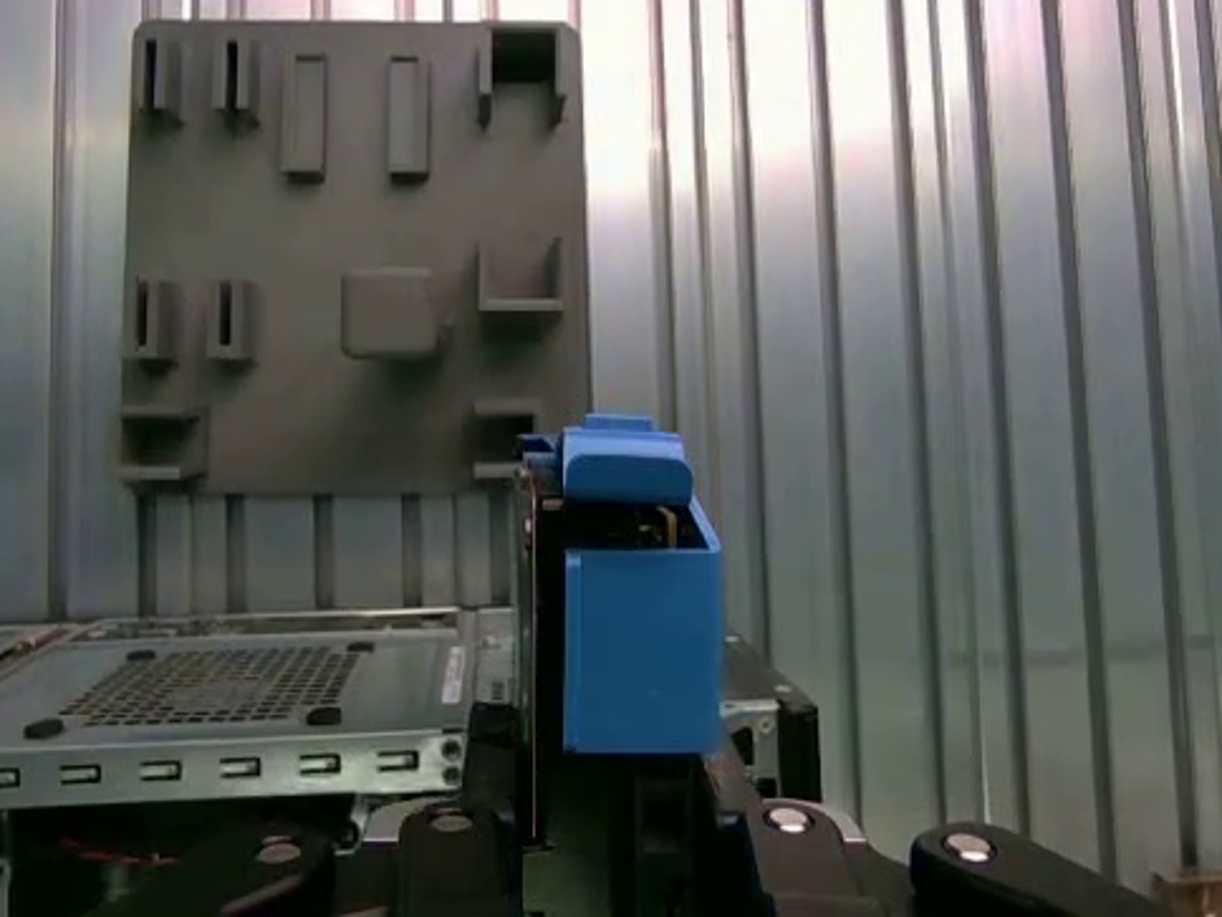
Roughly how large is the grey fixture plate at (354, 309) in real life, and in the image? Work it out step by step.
Actual size ≈ 21.5 cm
Edge pixels: (354, 23), (354, 493)
Apparent size = 493 - 23 = 470 px
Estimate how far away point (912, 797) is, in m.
0.458
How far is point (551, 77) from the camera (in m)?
0.462
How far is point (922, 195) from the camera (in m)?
0.479
